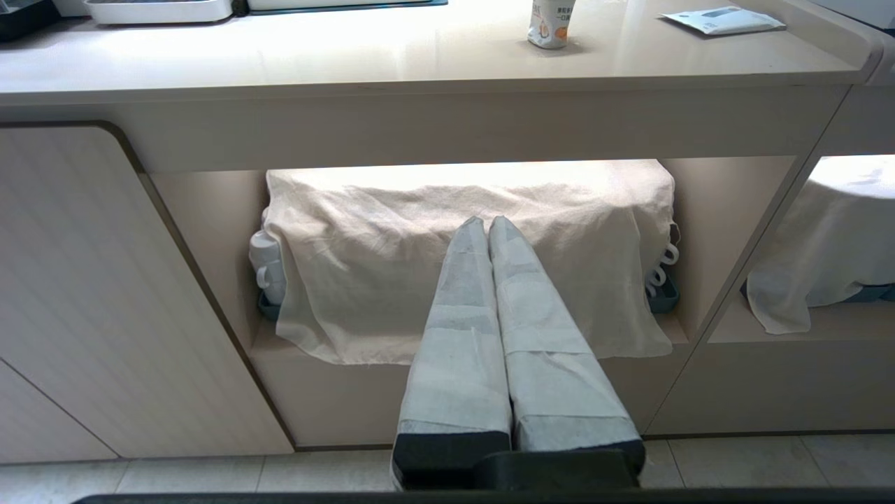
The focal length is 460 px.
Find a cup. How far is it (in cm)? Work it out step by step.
Location: (552, 24)
Opposite edges: (530, 19), (568, 26)
Apparent size = √((568 - 530)² + (26 - 19)²) = 39 px
Physical size ≈ 4.6 cm
Depth = focal length × physical size / apparent size = 460 × 4.6 / 39 = 54.3 cm
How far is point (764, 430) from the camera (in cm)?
108.9
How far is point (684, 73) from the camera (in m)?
0.49
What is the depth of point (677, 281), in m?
0.88
